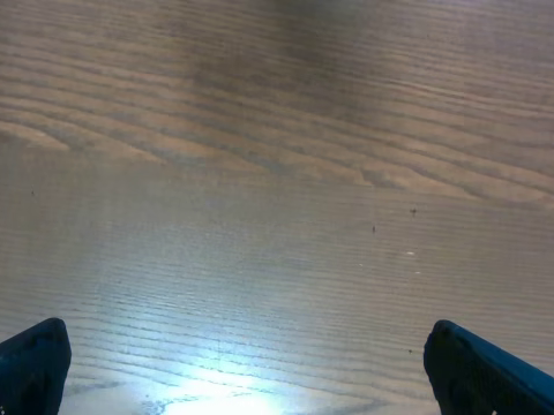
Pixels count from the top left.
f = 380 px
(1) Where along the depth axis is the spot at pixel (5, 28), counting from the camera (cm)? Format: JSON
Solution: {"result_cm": 28.1}
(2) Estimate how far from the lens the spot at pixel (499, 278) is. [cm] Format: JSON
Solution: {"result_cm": 33.8}
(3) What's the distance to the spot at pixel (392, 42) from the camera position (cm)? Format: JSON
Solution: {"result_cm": 32.9}
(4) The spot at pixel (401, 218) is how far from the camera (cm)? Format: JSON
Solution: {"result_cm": 32.6}
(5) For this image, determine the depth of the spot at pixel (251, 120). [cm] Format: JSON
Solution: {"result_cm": 30.9}
